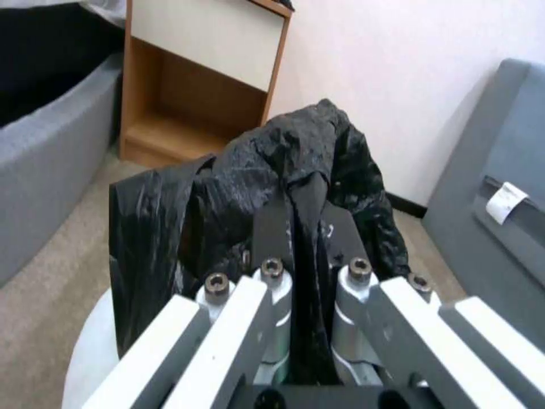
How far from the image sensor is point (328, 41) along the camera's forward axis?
104.8 centimetres

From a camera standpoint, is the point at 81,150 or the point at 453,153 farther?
the point at 453,153

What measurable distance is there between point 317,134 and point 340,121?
28 millimetres

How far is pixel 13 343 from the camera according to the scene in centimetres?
43.0

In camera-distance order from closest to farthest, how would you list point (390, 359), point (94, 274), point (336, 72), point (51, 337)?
point (390, 359) < point (51, 337) < point (94, 274) < point (336, 72)

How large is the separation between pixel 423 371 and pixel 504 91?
1314 millimetres

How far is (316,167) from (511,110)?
121.3cm

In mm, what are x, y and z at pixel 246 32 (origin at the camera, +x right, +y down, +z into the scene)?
(-64, -329, 714)

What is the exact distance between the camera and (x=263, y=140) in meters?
0.146

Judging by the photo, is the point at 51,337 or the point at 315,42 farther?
the point at 315,42

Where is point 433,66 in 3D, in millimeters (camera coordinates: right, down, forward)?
(637, -403, 1088)

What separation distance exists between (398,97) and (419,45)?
0.155 metres

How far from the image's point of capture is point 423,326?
0.062m

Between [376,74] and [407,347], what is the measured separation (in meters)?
1.168

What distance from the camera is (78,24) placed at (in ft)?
1.954

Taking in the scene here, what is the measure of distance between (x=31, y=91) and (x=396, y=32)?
3.633 feet

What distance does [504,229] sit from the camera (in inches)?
33.97

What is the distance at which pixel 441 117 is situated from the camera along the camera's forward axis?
1157 mm

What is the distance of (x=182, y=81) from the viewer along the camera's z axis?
106.0cm

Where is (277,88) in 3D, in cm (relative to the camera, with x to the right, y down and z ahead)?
(2.2, -33.9, 110.0)

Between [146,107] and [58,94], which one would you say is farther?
[146,107]

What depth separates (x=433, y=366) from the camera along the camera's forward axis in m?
0.056

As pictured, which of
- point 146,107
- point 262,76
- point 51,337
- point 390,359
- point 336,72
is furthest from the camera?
point 336,72
